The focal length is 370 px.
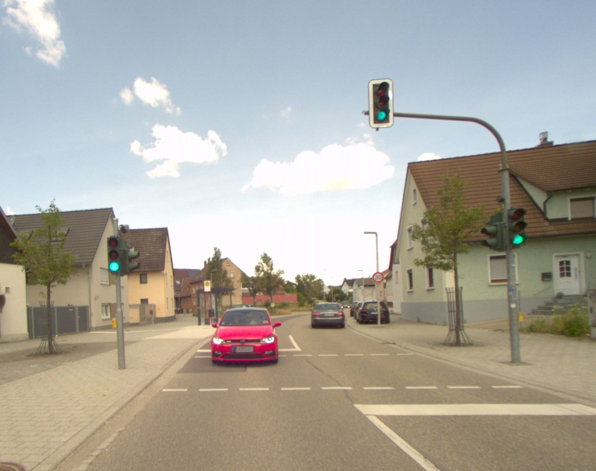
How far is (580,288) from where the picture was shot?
21105 mm

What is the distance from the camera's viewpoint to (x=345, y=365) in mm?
9219

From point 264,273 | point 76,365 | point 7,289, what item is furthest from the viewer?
point 264,273

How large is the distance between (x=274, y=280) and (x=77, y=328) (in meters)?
28.0

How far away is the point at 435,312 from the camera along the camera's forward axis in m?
22.4

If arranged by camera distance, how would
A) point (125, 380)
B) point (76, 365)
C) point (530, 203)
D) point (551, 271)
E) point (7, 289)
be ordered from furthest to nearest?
point (530, 203) > point (551, 271) > point (7, 289) > point (76, 365) > point (125, 380)

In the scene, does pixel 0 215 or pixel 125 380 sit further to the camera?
pixel 0 215

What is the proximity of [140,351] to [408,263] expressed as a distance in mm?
20339

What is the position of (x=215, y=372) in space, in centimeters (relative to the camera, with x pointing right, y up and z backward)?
(-194, -317, -813)

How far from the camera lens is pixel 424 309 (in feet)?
78.7

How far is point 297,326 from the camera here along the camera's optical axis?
21.7m

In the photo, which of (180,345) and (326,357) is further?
(180,345)

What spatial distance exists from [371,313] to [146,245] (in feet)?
83.0

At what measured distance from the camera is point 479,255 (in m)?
21.1

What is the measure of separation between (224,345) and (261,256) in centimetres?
3878

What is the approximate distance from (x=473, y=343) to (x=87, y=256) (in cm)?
2167

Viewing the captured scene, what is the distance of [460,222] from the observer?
1219cm

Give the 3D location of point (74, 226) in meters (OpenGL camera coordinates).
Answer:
(-16.30, 0.84, -24.86)

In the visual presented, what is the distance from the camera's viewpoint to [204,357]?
1065cm

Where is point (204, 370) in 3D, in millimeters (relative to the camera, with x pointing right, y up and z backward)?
(-2280, -3256, -8415)

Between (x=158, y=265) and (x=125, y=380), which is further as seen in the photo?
(x=158, y=265)

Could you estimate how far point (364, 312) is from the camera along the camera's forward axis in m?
23.5

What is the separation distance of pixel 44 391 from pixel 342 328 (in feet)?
54.6
